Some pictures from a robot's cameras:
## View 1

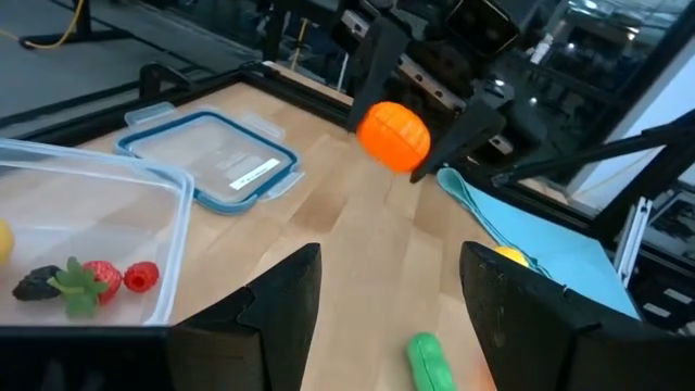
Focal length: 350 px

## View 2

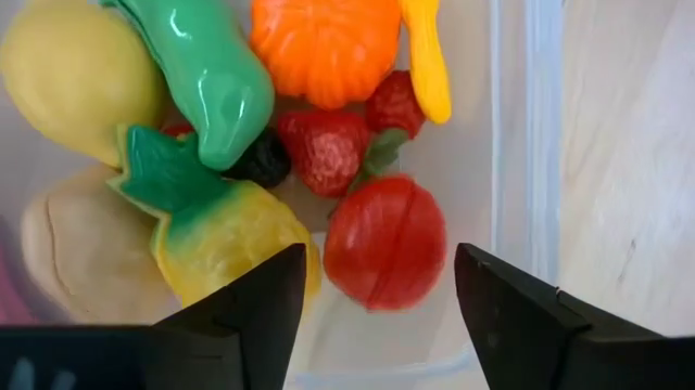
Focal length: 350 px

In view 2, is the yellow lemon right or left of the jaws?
Left.
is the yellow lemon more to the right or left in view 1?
Left.
